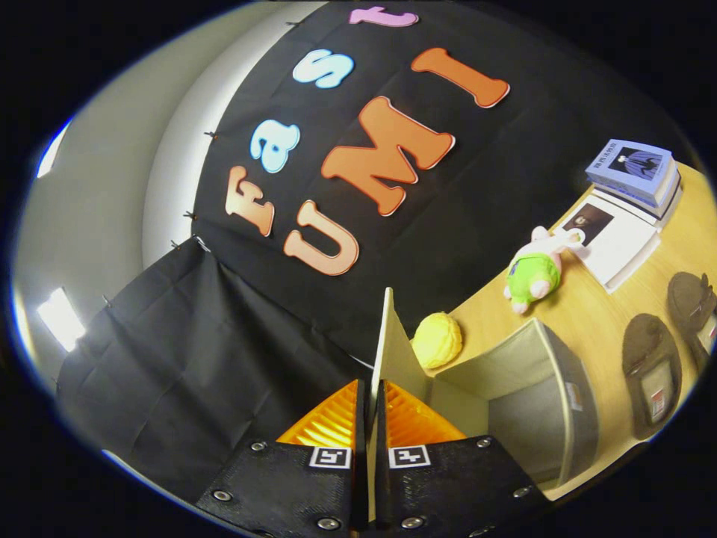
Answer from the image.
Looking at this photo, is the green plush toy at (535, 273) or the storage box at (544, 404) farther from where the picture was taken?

green plush toy

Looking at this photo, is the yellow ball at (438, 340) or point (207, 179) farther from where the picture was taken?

point (207, 179)

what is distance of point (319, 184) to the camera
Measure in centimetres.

81.2

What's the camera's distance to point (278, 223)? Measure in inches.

38.3

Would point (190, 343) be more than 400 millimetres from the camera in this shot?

yes

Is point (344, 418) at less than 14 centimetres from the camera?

yes

